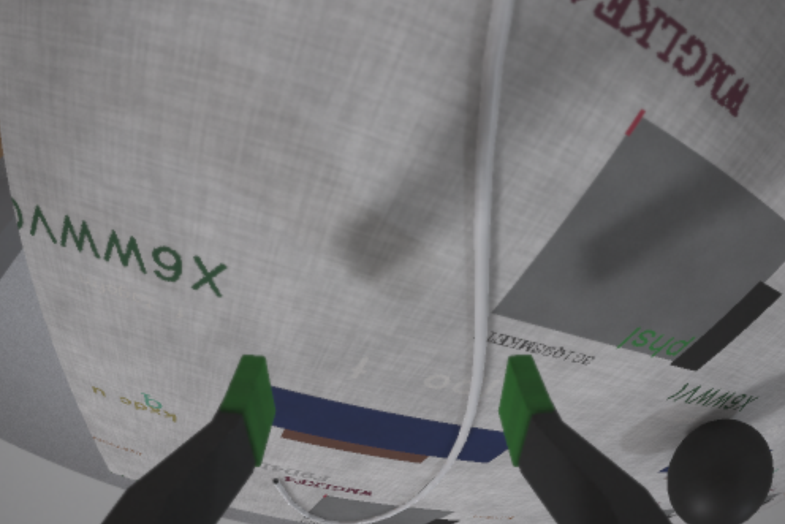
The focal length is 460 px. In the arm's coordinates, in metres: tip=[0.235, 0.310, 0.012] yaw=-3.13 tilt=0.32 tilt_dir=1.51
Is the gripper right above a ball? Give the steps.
Ball: at (719, 475)
Where the gripper would land: (389, 304)
Gap right in the picture ≈ 0.170 m
Gap up in the picture ≈ -0.090 m
Picture right, in the arm's axes = (cos(yaw), sin(yaw)) = (cos(-3.13), sin(-3.13)) = (-1.000, -0.012)
Picture up, in the arm's axes = (-sin(yaw), cos(yaw)) = (0.012, -1.000)
Move = gap right × picture right + gap up × picture up = 0.170 × (-1.000, -0.012) + (-0.090) × (0.012, -1.000) = (-0.171, 0.088) m
Target = tip + move = (0.235, 0.310) + (-0.171, 0.088) = (0.064, 0.398) m
Distance to move = √((-0.171)² + 0.088²) = 0.192 m
Lined up (within 0.02 m)? 0.192 ≥ 0.02, so no
